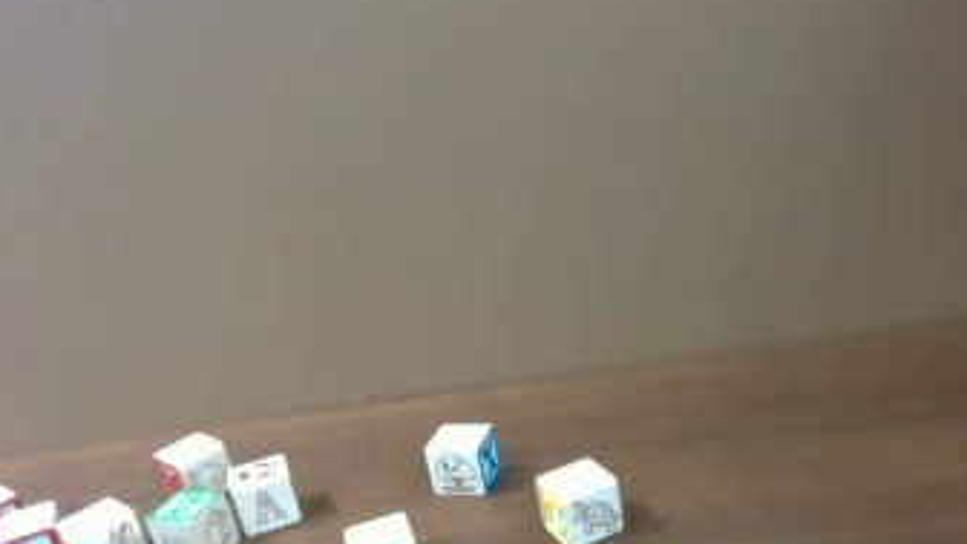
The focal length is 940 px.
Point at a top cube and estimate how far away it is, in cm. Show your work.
Location: (464, 447)
Opposite edges: (427, 459), (499, 459)
Size in the image = 499 − 427 = 72 px
Real size ≈ 3.9 cm
Depth = focal length × real size / size in the image = 940 × 3.9 / 72 = 50.9 cm
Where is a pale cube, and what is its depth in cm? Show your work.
Location: (191, 522)
Opposite edges: (153, 543), (232, 517)
Size in the image = √((232 − 153)² + (543 − 517)²) = 83 px
Real size ≈ 4.1 cm
Depth = focal length × real size / size in the image = 940 × 4.1 / 83 = 46.4 cm
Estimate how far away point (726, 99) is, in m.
0.57
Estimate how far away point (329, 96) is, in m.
0.56
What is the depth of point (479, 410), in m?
0.62
